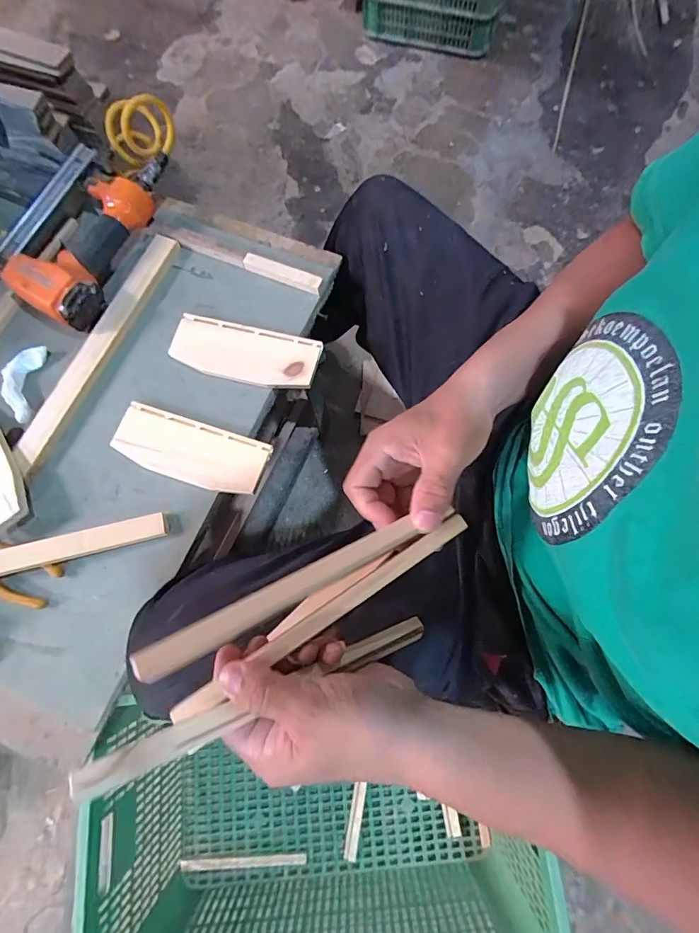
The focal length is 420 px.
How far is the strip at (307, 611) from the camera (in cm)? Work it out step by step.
Endpoints: (171, 721), (457, 515)
True span ~ 23.7 cm
Apparent span = sqrt((457 - 171)**2 + (721 - 515)**2) = 352 px
Distance = focal length * true span / apparent span = 420 * 23.7 / 352 = 28.3 cm
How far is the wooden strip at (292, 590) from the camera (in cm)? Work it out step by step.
Endpoints: (134, 672), (417, 528)
True span ~ 20.8 cm
Apparent span = sqrt((417 - 134)**2 + (672 - 528)**2) = 318 px
Distance = focal length * true span / apparent span = 420 * 20.8 / 318 = 27.5 cm
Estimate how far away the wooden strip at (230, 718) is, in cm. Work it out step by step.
Endpoints: (68, 794), (420, 625)
True span ~ 24.9 cm
Apparent span = sqrt((420 - 68)**2 + (794 - 625)**2) = 390 px
Distance = focal length * true span / apparent span = 420 * 24.9 / 390 = 26.8 cm
